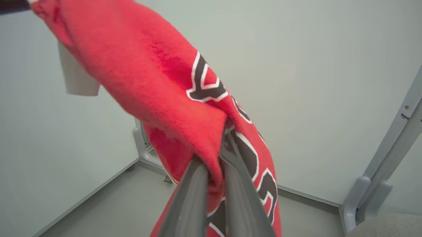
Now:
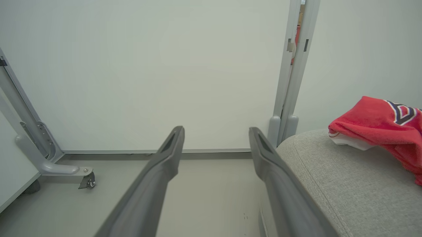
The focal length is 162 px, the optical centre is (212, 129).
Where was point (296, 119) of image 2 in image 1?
[390, 187]
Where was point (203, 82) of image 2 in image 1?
[297, 125]
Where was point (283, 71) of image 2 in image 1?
[390, 136]
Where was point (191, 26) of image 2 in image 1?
[302, 77]
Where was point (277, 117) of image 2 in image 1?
[367, 178]
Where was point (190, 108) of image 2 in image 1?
[275, 144]
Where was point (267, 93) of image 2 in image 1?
[364, 152]
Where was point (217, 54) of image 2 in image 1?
[320, 104]
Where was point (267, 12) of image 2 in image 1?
[388, 77]
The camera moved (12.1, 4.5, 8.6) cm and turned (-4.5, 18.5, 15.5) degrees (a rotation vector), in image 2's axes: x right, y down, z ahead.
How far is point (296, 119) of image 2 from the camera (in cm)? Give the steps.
Match in image 1: (390, 187)
Lens distortion: too large to triangulate
Estimated depth ≈ 63.7 cm
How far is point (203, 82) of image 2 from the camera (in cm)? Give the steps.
Match in image 1: (297, 125)
Lens distortion: small
Without the rotation = (297, 125) rotated by (4.5, -18.5, -15.5) degrees = (234, 99)
Disparity in x = 234 - 203 = 31 px
Pixels from centre = 234 - 212 = 22 px
Depth = (focal length × move right - pixels from centre × move ahead) / disparity = (162 × 12.1 - 22 × 8.6) / 31 = (1960.2 - 189.2) / 31 = 1771 / 31 = 57.1 cm
